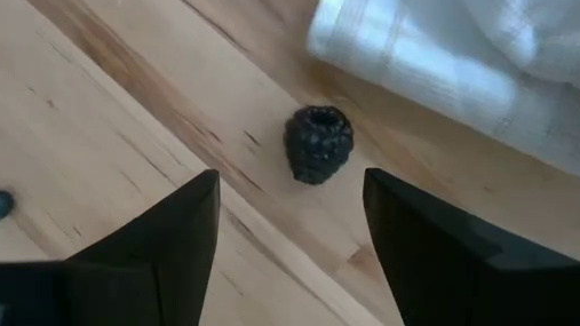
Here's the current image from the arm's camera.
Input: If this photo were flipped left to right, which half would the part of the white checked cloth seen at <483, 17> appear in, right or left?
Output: left
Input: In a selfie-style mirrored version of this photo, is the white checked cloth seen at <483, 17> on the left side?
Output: yes
